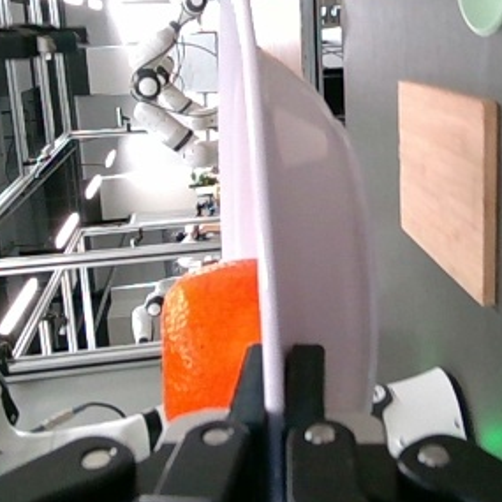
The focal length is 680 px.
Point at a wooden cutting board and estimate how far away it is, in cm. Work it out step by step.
Position in the image: (446, 129)
Opposite edges: (449, 90), (449, 273)
Size in the image = 273 - 90 = 183 px
Actual size: about 23.9 cm
Depth = focal length * actual size / size in the image = 680 * 23.9 / 183 = 88.8 cm
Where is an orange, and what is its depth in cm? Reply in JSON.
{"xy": [212, 310], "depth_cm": 19.2}
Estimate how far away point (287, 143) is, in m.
0.173
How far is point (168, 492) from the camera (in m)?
0.099
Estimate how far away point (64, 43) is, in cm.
74.5
